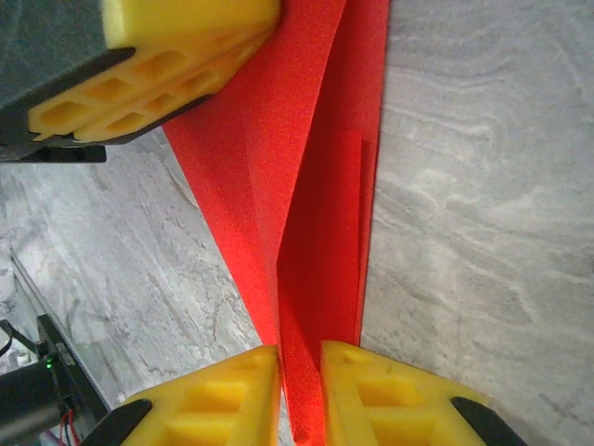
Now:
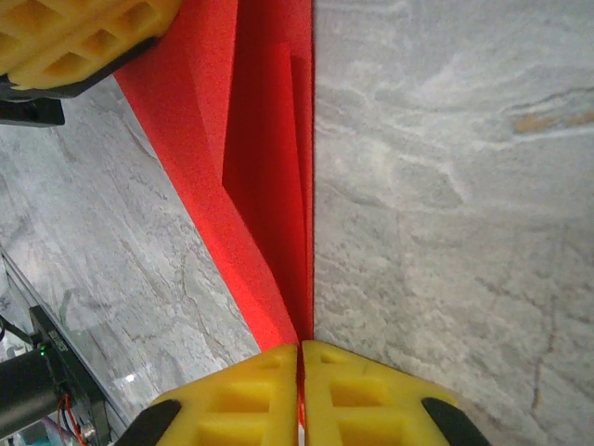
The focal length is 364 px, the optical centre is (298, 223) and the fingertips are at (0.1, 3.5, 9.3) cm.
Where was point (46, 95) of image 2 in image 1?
[99, 143]
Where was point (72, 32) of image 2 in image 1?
[140, 97]
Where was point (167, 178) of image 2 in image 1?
[207, 229]
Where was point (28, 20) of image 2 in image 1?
[105, 92]
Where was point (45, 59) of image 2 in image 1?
[111, 118]
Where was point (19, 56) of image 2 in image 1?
[89, 117]
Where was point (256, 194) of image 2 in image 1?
[306, 266]
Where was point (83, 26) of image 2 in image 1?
[151, 92]
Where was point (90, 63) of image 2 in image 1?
[146, 118]
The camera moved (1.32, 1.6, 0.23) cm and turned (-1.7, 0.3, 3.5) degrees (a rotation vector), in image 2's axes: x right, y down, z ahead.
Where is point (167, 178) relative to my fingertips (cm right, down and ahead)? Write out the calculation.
Match in image 1: (207, 229)
Lens distortion: small
With the camera's turn undone = (207, 229) rotated by (1.7, -0.3, -3.5) degrees = (205, 224)
Disparity in y = 224 - 178 = 46 px
Pixels from centre = 224 - 223 = 1 px
Depth = (focal length · move down - pixels from centre · move ahead) / disparity = (364 · 1.6 - 1 · 0.23) / 46 = (582.4 - 0.23) / 46 = 582.17 / 46 = 12.7 cm
Right of the camera = (x - centre x) · depth / focal length = (167 - 298) · 12.7 / 364 = -4.6 cm
Down from the camera = (y - centre y) · depth / focal length = (178 - 223) · 12.7 / 364 = -1.6 cm
Offset = (right, down, depth) - fingertips = (-4.6, -1.6, 12.7) - (0.1, 3.5, 9.3) = (-4.7, -5.1, 3.4) cm
Would closing now pinch that exact spot? no
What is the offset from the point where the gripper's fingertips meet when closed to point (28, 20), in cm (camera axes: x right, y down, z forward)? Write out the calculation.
Match in image 1: (105, 92)
Lens distortion: small
With the camera's turn undone = (105, 92) rotated by (1.7, -0.3, -3.5) degrees = (92, 92)
Disparity in y = 92 - 20 = 72 px
Pixels from centre = 92 - 223 = -131 px
Depth = (focal length · move down - pixels from centre · move ahead) / disparity = (364 · 1.6 - (-131) · 0.23) / 72 = (582.4 - (-30.13)) / 72 = 612.53 / 72 = 8.5 cm
Right of the camera = (x - centre x) · depth / focal length = (28 - 298) · 8.5 / 364 = -6.3 cm
Down from the camera = (y - centre y) · depth / focal length = (20 - 223) · 8.5 / 364 = -4.7 cm
Offset = (right, down, depth) - fingertips = (-6.3, -4.7, 8.5) - (0.1, 3.5, 9.3) = (-6.4, -8.2, -0.8) cm
Would closing now pinch that exact spot? no
